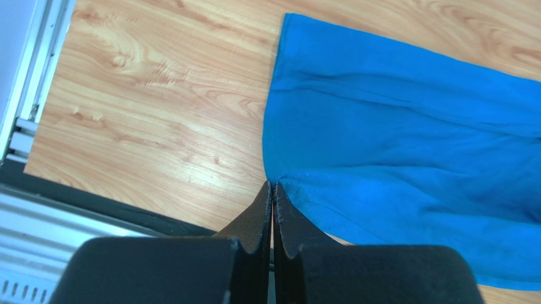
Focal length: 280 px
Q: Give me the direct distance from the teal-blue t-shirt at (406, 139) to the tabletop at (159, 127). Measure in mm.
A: 322
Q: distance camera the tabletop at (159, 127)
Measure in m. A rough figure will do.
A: 0.34
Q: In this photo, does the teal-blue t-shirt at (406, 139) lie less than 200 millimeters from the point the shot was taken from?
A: no
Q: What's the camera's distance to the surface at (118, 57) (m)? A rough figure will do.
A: 0.33
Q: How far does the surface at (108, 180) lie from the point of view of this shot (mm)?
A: 342
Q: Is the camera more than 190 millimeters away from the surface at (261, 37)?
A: yes
